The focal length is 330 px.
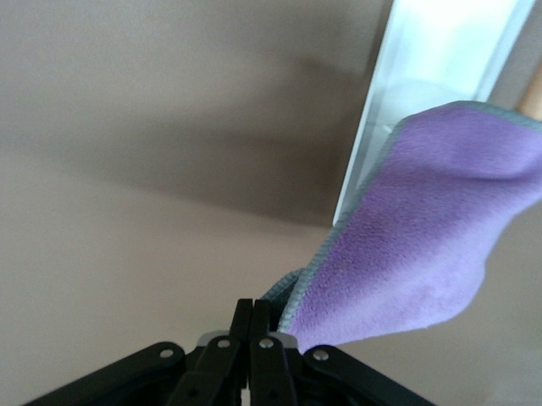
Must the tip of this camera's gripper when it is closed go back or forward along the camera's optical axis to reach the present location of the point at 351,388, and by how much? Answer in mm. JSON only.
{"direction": "back", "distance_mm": 71}

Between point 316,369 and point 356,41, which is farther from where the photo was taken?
point 356,41

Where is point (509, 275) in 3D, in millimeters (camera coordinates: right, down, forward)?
(313, 91, 432)

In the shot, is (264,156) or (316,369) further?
(264,156)

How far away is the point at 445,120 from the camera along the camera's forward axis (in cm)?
18.8

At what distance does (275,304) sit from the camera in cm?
15.6

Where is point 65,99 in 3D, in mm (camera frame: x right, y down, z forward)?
(-166, -85, 259)

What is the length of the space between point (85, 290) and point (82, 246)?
6.7 cm

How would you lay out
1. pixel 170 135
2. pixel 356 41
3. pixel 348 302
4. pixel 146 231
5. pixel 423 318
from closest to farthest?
pixel 348 302 < pixel 423 318 < pixel 356 41 < pixel 170 135 < pixel 146 231

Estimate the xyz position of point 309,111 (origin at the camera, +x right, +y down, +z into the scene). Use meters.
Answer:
(0.031, -0.083, 0.284)

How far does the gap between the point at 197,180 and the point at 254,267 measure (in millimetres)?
128

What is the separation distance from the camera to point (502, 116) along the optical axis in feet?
0.579

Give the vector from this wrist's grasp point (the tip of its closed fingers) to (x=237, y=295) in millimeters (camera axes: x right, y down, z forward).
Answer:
(-34, 47, 239)

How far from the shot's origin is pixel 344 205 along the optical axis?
0.342 metres

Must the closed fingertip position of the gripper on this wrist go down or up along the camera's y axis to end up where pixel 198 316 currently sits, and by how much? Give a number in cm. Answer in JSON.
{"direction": "down", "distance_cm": 7.9}

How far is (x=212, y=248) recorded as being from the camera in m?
0.358

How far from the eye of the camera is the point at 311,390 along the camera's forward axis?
10.9 cm

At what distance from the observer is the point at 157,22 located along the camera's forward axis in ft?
0.776

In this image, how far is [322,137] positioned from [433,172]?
5.03 inches

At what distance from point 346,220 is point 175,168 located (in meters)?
0.183

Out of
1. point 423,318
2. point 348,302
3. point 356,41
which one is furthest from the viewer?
point 356,41

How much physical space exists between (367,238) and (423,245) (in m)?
0.030

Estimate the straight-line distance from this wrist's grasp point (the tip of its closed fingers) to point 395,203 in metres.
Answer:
0.104

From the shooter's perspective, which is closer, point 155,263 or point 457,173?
point 457,173

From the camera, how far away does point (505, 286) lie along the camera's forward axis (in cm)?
44.4

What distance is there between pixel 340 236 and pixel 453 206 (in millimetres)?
65

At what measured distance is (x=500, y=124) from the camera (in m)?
0.177
